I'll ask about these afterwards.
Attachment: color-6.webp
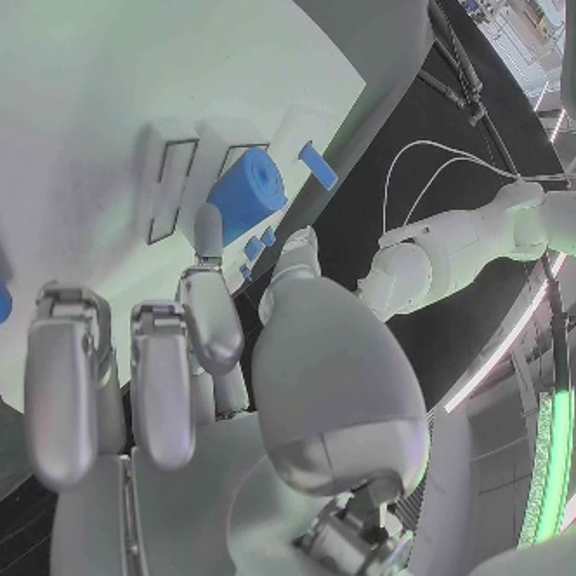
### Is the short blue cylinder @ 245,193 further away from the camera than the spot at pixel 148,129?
Yep

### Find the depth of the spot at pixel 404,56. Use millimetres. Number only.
304

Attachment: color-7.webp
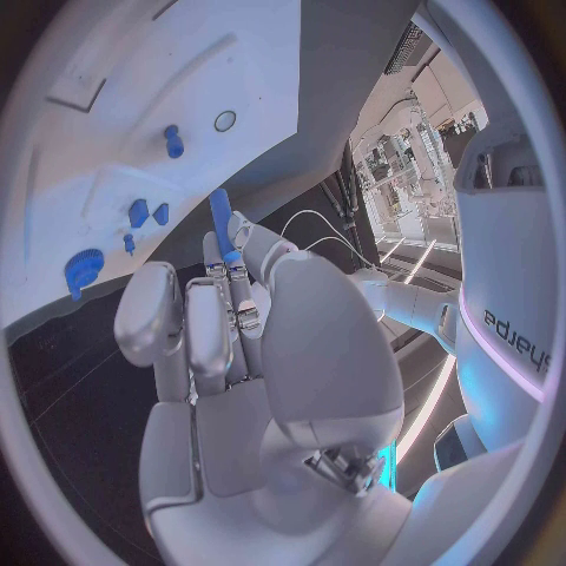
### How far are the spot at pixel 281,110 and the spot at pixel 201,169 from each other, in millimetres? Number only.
111

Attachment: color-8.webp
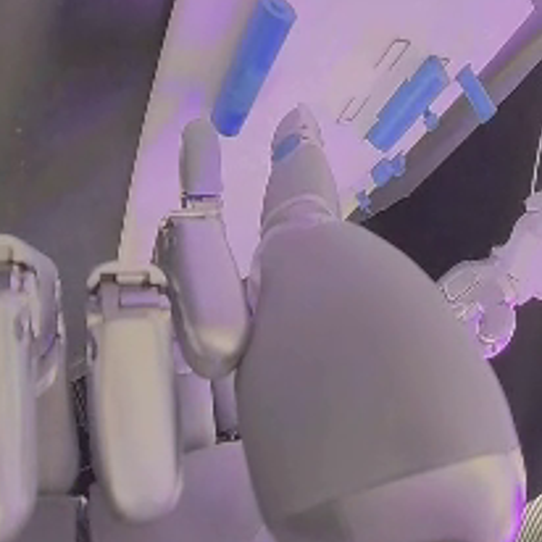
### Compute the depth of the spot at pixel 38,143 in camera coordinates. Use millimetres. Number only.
106

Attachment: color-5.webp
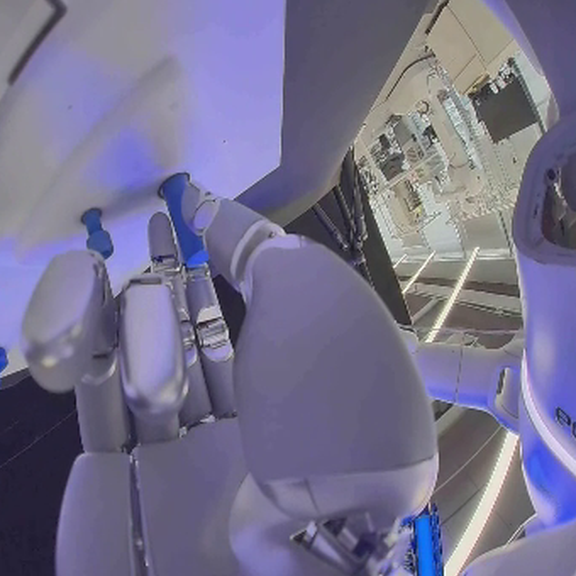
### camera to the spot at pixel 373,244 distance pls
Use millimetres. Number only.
1364

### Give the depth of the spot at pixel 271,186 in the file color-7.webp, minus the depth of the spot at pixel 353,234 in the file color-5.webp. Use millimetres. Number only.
-315

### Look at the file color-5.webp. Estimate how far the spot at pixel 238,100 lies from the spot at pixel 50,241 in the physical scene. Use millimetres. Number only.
119

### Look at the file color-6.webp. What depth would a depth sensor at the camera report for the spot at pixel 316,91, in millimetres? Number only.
175

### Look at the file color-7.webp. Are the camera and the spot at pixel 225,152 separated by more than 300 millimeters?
Nope

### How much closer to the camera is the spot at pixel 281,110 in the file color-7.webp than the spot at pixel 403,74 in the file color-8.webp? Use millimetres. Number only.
51

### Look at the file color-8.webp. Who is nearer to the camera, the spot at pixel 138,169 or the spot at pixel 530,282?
spot at pixel 138,169

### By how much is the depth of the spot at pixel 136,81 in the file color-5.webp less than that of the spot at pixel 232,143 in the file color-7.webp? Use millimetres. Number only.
97

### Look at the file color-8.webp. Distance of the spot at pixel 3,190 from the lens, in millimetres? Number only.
111

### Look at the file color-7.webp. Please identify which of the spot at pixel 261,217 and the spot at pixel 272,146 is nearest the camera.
spot at pixel 272,146

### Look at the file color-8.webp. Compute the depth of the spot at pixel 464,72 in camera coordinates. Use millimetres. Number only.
267

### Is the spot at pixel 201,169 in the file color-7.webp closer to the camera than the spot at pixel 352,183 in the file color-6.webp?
Yep

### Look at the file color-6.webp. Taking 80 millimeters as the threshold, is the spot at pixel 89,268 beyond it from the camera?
Yep

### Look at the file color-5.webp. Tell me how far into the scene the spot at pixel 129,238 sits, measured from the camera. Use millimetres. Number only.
137

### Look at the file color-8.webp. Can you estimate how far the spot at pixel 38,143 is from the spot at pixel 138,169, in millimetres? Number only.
49

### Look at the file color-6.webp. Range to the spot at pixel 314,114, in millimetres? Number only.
204

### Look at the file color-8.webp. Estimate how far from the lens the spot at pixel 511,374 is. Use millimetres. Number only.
967

